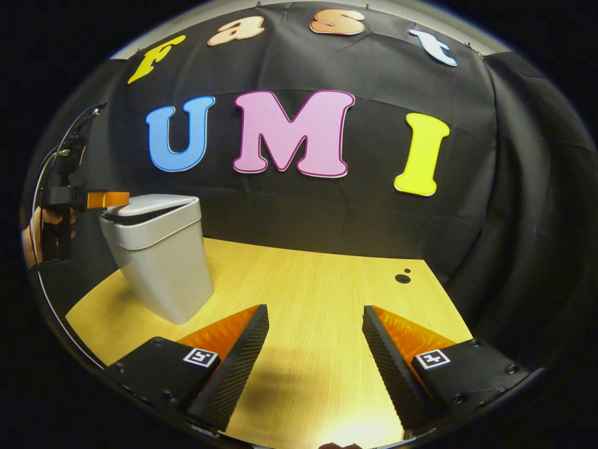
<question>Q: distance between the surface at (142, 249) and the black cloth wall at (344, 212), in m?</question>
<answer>About 0.55 meters apart.</answer>
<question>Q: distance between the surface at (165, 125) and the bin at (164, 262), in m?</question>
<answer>About 0.56 meters apart.</answer>
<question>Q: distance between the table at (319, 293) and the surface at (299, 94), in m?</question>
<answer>About 0.64 meters apart.</answer>
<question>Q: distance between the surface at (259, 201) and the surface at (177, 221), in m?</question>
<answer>About 0.32 meters apart.</answer>
